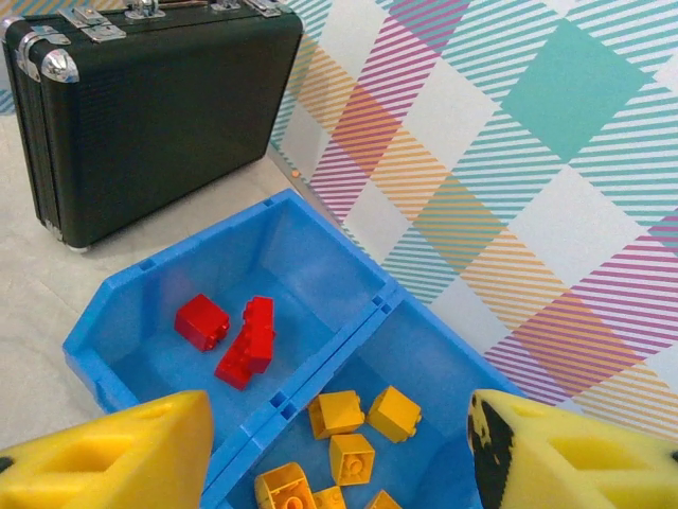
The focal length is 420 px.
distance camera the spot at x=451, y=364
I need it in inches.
15.2in
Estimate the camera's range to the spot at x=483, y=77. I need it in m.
0.416m
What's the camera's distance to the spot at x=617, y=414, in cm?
41.4cm
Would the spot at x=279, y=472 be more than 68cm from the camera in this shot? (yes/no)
No
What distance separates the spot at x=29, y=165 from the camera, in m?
0.354m
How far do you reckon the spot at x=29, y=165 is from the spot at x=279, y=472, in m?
0.332m
